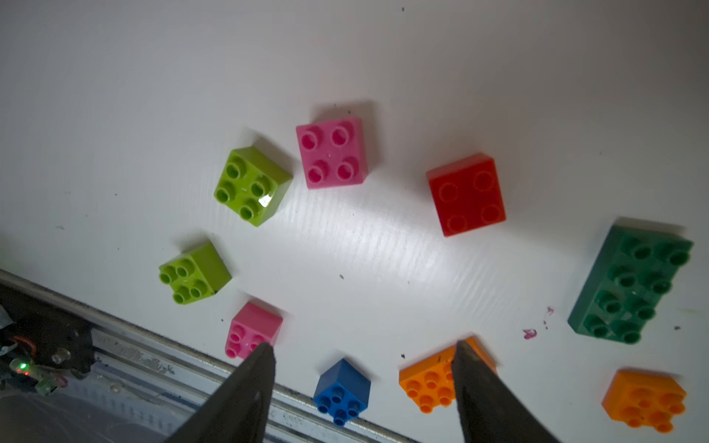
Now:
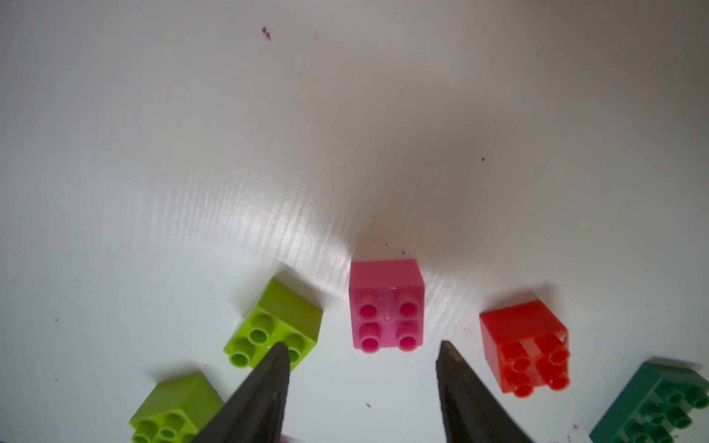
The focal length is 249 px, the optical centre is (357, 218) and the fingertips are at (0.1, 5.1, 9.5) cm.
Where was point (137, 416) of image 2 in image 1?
[164, 264]
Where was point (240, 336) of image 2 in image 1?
[223, 180]
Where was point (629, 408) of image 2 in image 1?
[599, 277]
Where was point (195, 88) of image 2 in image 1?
out of view
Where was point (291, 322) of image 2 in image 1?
[260, 167]
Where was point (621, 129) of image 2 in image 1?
out of view
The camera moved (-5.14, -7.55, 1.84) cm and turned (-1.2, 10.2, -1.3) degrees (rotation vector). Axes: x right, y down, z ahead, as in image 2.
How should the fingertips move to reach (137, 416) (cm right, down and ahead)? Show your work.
Same point in image 1: (164, 264)
Lens distortion: small
Without the rotation = (164, 264) rotated by (1.2, -10.2, 1.3) degrees = (80, 261)
Shift in y = 261 - 416 = -155 px
Pixels from centre = 261 - 218 = 43 px
Depth = (focal length * move down - pixels from centre * move ahead) / shift = (249 * (-7.55) - 43 * 1.84) / (-155) = (-1879.95 - 79.12) / (-155) = -1959.07 / (-155) = 12.6 cm
Right of the camera ~ -11.2 cm
Down from the camera ~ 9.4 cm
Offset = (right, down, depth) - fingertips = (-11.2, 9.4, 12.6) - (0.1, 5.1, 9.5) = (-11.3, 4.3, 3.1) cm
Between the fingers? no
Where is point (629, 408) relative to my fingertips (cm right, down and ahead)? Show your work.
Same point in image 1: (599, 277)
Lens distortion: small
Without the rotation = (599, 277) rotated by (1.2, -10.2, 1.3) degrees = (523, 268)
Shift in y = 268 - 408 = -140 px
Pixels from centre = 268 - 218 = 50 px
Depth = (focal length * move down - pixels from centre * move ahead) / shift = (249 * (-7.55) - 50 * 1.84) / (-140) = (-1879.95 - 92) / (-140) = -1971.95 / (-140) = 14.1 cm
Right of the camera ~ 15.4 cm
Down from the camera ~ 10.1 cm
Offset = (right, down, depth) - fingertips = (15.4, 10.1, 14.1) - (0.1, 5.1, 9.5) = (15.3, 5.0, 4.6) cm
Between the fingers? no
